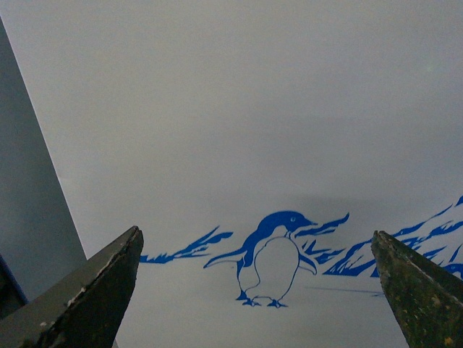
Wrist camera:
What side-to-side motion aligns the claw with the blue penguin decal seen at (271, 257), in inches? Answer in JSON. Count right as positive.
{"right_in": 1.1}

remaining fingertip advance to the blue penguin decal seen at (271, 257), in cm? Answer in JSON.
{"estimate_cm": 11.5}

